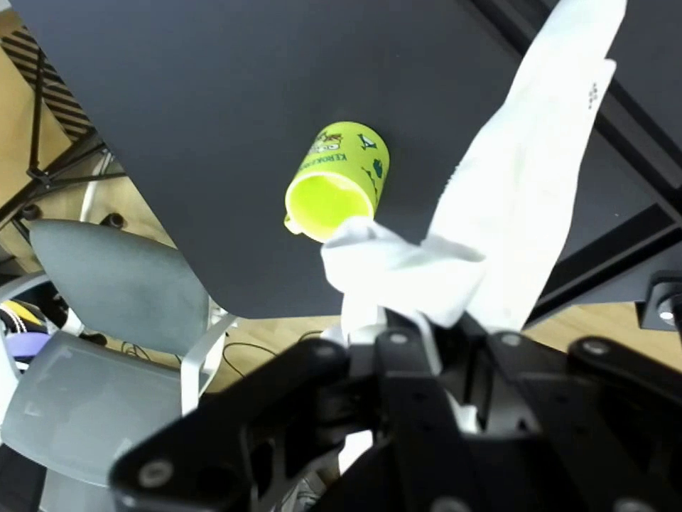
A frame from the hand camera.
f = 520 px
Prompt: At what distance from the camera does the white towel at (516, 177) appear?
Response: 17.2 cm.

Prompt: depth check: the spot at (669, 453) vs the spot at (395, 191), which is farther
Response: The spot at (395, 191).

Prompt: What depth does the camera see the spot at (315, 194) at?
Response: 52.9 cm.

